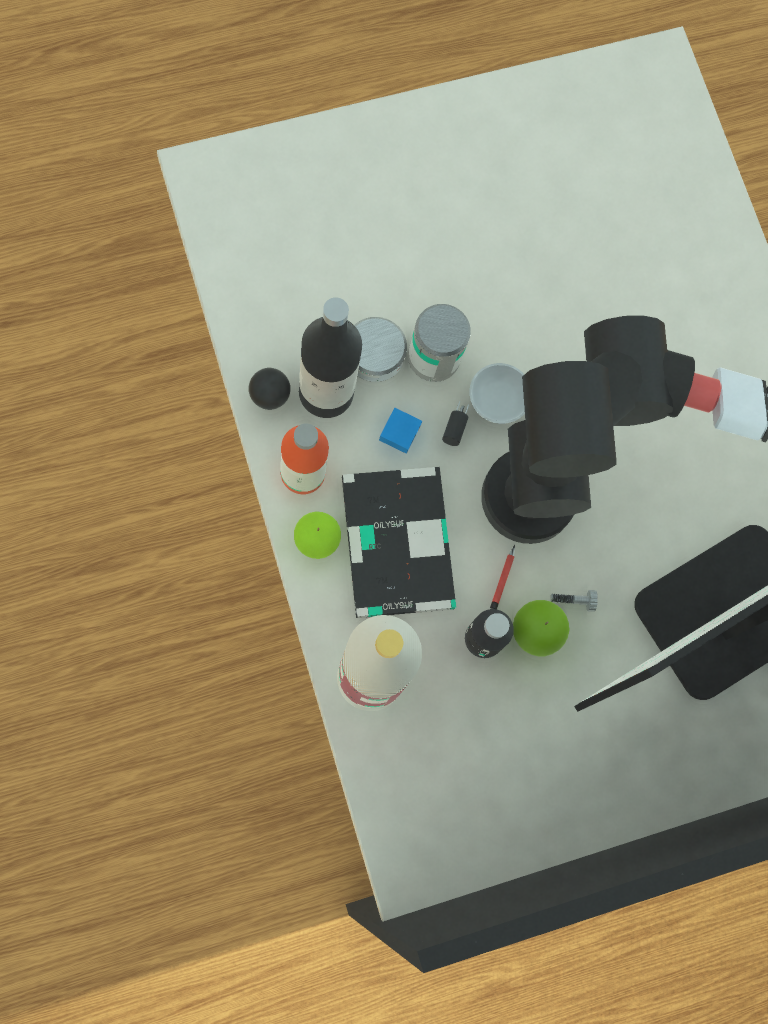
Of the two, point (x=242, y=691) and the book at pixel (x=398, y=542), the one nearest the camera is the book at pixel (x=398, y=542).
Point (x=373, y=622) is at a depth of 5.3 ft.
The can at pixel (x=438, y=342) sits 6.1 ft from the camera.
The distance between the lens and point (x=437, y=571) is 6.1 ft.
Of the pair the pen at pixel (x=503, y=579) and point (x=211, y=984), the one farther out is point (x=211, y=984).
